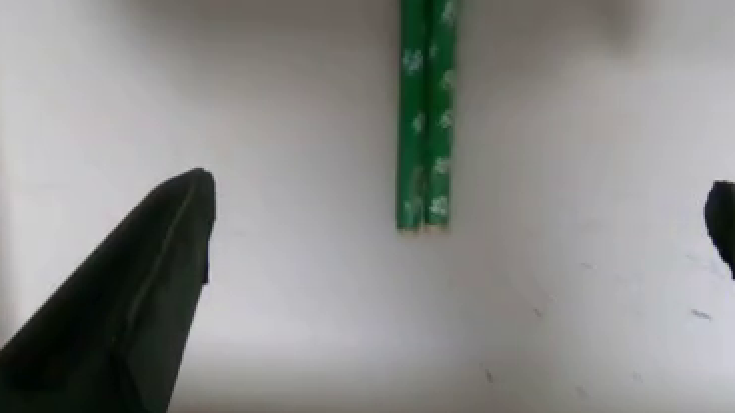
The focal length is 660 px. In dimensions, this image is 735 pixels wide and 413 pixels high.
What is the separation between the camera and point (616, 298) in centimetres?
19.1

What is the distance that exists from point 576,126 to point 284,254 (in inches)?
3.51

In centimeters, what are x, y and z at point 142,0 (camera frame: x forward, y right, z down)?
(16.6, -5.4, -5.0)

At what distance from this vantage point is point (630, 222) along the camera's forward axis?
0.181 m

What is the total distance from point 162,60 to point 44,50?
29 mm

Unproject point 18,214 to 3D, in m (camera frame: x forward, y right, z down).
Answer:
(0.191, -0.096, 0.002)

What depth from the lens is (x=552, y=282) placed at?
19.0cm

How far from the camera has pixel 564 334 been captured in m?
0.197

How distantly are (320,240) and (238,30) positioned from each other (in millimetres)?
61

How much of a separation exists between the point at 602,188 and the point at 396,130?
2.32 inches

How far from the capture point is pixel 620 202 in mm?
179

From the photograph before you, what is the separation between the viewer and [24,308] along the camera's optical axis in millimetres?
200

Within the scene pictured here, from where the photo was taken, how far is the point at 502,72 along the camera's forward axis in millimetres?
167

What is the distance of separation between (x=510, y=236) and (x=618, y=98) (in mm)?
48

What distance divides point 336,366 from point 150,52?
10.6 cm

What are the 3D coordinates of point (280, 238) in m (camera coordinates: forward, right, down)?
(0.191, -0.024, 0.009)

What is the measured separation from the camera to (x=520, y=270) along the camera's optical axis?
190 mm

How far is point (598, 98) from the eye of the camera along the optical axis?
16.8 centimetres
